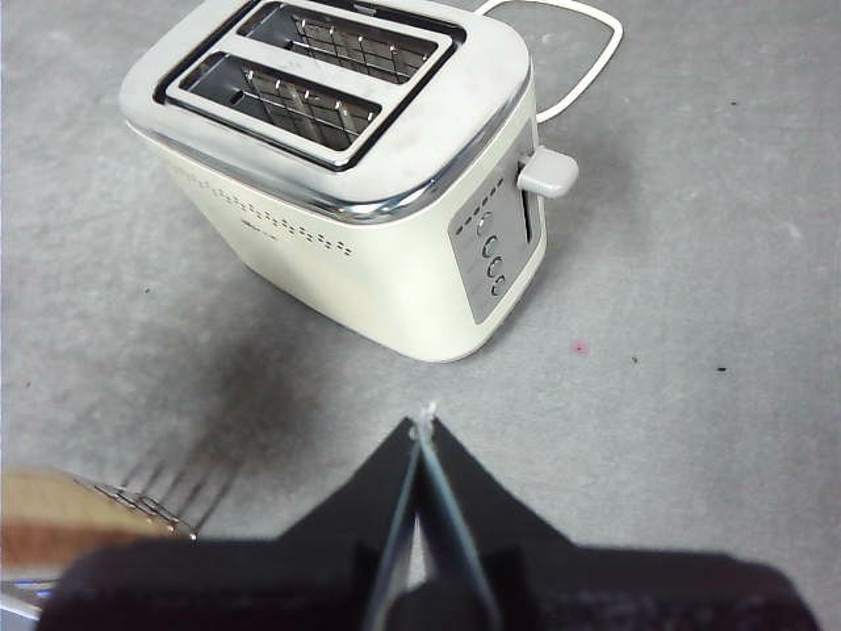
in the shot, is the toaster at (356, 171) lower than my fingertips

No.

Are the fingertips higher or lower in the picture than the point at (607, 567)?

Higher.

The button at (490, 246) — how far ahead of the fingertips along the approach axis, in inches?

8.8 in.

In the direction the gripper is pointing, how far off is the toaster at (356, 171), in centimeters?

18.4 cm.

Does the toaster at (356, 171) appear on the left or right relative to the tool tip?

Left.

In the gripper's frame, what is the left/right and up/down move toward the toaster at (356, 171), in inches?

Left by 1.4 in; up by 1.3 in.

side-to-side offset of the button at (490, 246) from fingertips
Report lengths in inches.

Right by 1.4 in.

